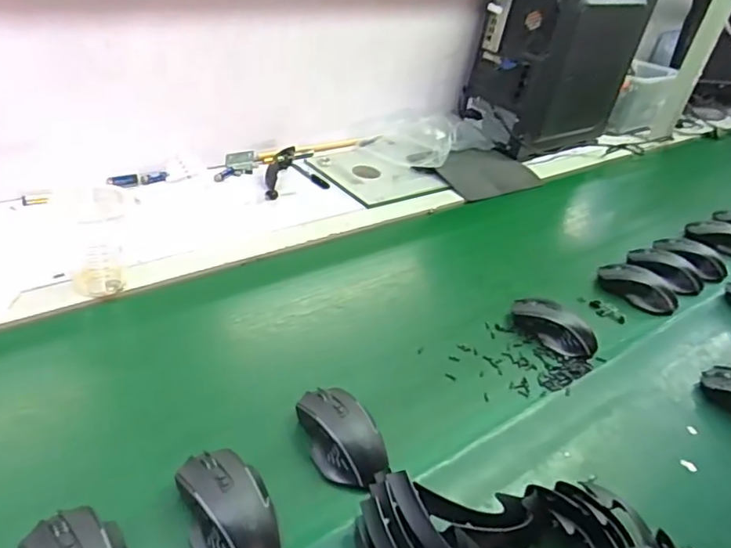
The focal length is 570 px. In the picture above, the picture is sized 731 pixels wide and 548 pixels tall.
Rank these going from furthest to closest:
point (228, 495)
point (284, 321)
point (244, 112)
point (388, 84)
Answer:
point (388, 84) > point (244, 112) > point (284, 321) > point (228, 495)

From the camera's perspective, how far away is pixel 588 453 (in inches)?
25.59

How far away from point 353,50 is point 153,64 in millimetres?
434

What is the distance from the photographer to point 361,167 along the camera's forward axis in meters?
1.139

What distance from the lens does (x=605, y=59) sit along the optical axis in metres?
1.271

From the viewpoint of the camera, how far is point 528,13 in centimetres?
116.4

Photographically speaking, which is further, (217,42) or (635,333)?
(217,42)

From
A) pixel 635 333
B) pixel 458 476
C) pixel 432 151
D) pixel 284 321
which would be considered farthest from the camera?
pixel 432 151

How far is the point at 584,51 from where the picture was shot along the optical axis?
120.4 centimetres

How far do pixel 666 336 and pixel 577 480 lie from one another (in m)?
0.340

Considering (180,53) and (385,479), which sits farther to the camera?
(180,53)

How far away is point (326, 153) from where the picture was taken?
1161mm

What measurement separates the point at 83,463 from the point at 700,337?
2.850ft

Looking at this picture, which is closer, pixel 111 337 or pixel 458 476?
pixel 458 476

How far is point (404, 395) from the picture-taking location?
696 mm

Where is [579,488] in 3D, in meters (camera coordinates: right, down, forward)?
(0.199, 0.200, 0.565)

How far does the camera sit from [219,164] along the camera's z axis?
1.050 m

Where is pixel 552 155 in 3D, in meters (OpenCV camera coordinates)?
(0.434, -0.279, 1.370)

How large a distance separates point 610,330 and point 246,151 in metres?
0.699

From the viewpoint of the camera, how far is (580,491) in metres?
0.562

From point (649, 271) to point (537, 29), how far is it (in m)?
0.545

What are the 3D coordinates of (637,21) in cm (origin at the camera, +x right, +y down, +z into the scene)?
(58.1, -54.5, 126.2)

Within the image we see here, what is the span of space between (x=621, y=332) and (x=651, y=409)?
13.8 cm
